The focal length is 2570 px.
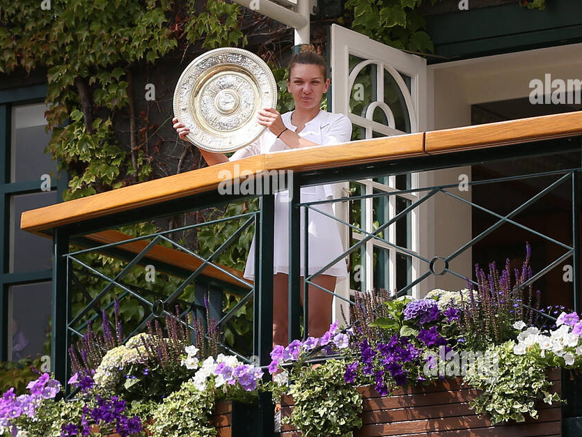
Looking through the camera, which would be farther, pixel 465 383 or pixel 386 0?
pixel 386 0

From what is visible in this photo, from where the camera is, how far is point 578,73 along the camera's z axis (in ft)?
48.8

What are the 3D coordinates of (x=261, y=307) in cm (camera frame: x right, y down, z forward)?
(-10, 29, 834)

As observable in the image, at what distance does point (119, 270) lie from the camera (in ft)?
48.6

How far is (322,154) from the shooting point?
8080 millimetres

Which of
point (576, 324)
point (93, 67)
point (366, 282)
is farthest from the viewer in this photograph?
point (93, 67)

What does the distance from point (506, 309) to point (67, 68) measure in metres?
8.12

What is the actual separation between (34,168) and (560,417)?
910 cm

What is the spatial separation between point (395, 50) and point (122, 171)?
2188 millimetres

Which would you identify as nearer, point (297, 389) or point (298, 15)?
point (297, 389)

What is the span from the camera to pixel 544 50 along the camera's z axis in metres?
14.1

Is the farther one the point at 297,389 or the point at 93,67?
the point at 93,67

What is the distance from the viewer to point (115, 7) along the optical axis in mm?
15384

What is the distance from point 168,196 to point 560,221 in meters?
12.6

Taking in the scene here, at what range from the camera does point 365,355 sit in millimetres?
7742

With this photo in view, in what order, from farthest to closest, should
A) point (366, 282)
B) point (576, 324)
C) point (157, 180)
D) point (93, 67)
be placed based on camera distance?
point (93, 67)
point (366, 282)
point (157, 180)
point (576, 324)

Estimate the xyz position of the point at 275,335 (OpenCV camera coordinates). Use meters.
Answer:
(-0.06, 0.44, 9.66)

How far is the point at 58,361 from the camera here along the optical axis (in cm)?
940

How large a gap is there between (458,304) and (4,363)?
25.9ft

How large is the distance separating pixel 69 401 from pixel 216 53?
1.57 m

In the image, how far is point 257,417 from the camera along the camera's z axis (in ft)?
27.1

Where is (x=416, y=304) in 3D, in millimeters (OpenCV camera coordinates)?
(380, 259, 7780)

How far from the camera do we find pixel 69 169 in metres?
15.5
